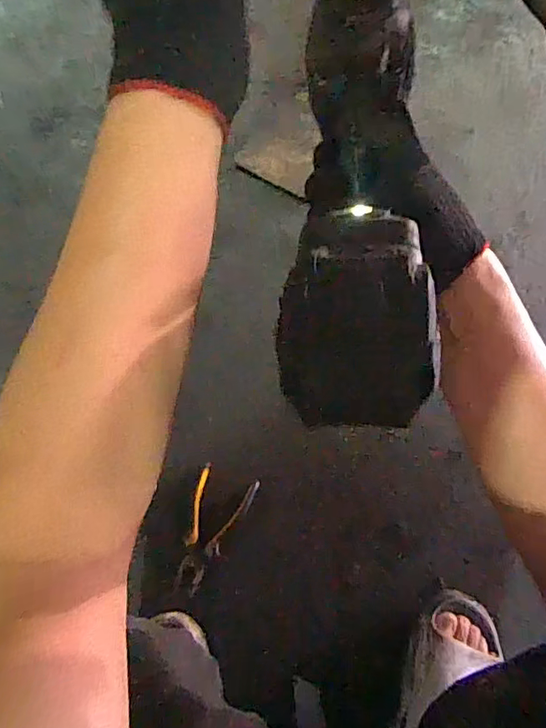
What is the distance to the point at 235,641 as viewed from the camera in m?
0.798

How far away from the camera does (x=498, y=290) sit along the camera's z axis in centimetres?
34.7

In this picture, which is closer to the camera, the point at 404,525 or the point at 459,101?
the point at 404,525

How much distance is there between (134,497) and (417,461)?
64.3 cm

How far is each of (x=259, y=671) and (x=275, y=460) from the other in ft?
1.006

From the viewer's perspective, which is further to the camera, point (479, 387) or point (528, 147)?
point (528, 147)

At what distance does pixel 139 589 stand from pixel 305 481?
0.978 ft

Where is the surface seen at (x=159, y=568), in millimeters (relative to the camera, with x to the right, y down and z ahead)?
(-172, 309, 809)

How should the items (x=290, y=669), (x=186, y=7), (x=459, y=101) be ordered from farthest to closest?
(x=459, y=101) > (x=186, y=7) > (x=290, y=669)

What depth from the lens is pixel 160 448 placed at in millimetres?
306

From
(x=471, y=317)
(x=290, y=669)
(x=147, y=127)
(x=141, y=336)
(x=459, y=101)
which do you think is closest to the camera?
(x=147, y=127)

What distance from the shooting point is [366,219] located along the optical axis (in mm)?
305

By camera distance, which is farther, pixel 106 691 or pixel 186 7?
pixel 186 7

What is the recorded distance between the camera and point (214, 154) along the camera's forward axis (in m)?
0.267

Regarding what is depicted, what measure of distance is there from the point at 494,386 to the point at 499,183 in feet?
2.679

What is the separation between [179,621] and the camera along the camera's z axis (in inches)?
29.49

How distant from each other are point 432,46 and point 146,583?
1.220 meters

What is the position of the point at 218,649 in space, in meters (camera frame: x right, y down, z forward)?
(-0.081, 0.421, 0.792)

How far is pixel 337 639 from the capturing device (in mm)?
799

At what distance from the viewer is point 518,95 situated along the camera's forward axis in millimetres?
1121

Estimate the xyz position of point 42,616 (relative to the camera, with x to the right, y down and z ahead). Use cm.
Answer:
(-10.6, 11.6, 24.7)

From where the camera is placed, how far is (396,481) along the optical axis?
2.808 ft

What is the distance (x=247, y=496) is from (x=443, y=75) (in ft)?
3.294
